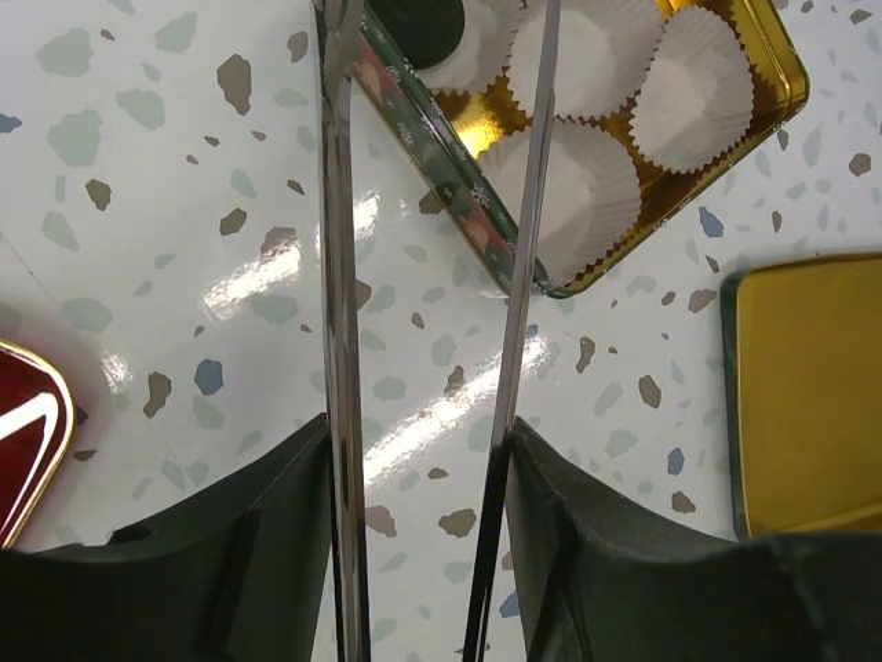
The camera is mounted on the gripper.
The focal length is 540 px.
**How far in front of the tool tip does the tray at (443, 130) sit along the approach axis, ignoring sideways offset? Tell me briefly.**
Roughly 4.6in.

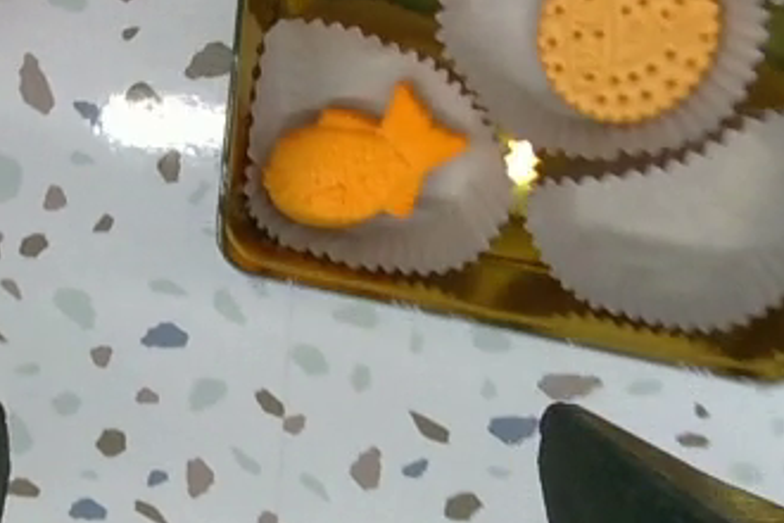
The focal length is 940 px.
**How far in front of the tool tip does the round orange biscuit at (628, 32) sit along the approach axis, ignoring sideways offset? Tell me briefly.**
Roughly 5.5in.

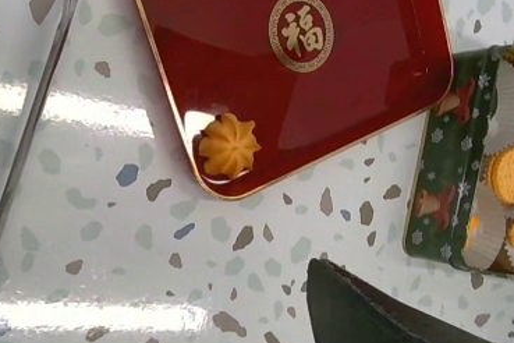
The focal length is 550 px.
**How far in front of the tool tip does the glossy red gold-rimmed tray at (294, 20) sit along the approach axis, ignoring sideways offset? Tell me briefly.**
Roughly 9.9in.

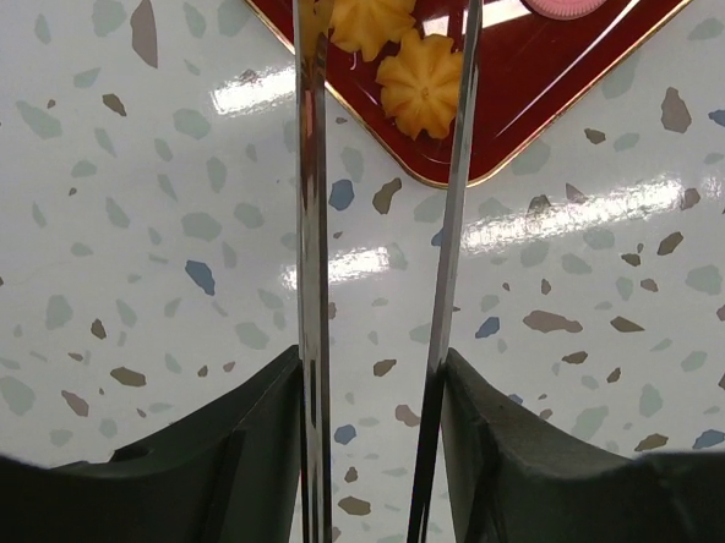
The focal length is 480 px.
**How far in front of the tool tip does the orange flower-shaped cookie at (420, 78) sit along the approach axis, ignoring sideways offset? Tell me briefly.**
Roughly 4.5in.

